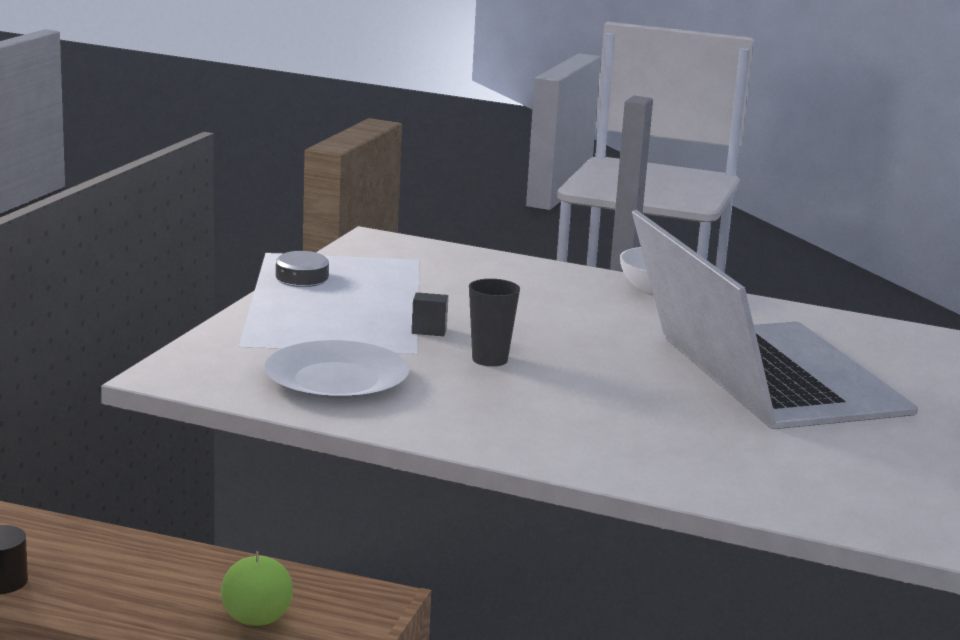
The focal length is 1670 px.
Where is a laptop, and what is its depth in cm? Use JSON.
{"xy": [731, 351], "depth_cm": 226.5}
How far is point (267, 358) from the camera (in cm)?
232.0
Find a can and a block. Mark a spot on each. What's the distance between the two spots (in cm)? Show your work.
Can: pixel (302, 269), depth ≈ 264.3 cm
Block: pixel (429, 314), depth ≈ 247.9 cm
Difference in the image plane ≈ 21.8 cm
Depth difference = 264.3 - 247.9 = 16.4 cm
Straight-line distance = √(difference in the image plane² + depth difference²) = √(21.8² + 16.4²) = 27.3 cm
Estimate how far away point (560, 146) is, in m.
5.871
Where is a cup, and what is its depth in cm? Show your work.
Pixel: (492, 319)
Edges: (494, 279), (494, 366)
Size in the image = 366 - 279 = 87 px
Real size ≈ 12.7 cm
Depth = focal length × real size / size in the image = 1670 × 12.7 / 87 = 243.8 cm
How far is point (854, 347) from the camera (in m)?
2.542
